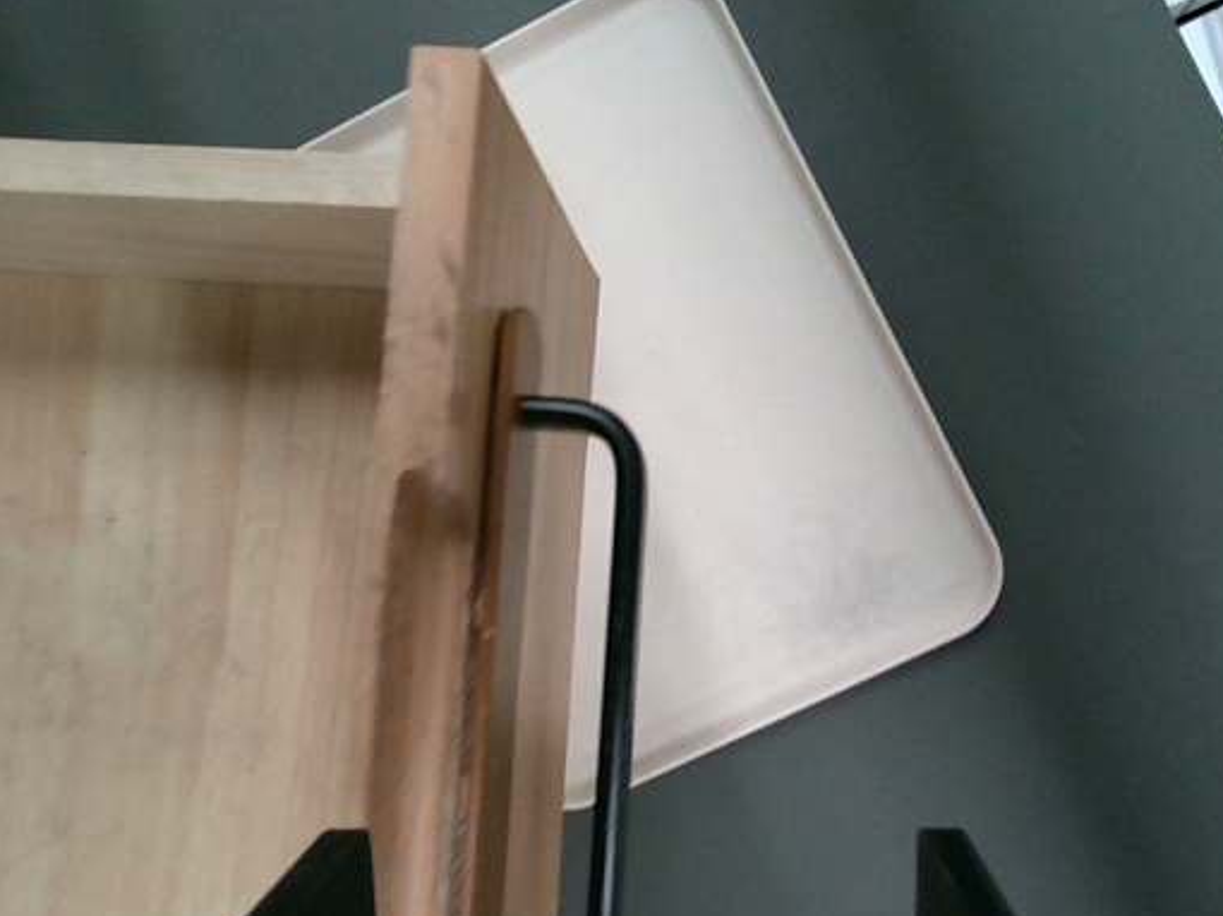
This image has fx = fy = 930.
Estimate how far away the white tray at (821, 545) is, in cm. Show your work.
True size: about 38.5 cm
Edge pixels: (522, 29), (831, 695)
Size in the image = sqrt((831 - 522)^2 + (695 - 29)^2) = 734 px
Depth = focal length * true size / size in the image = 930 * 38.5 / 734 = 48.8 cm
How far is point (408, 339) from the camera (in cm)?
17.8
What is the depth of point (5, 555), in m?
0.28
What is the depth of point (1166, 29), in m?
0.45
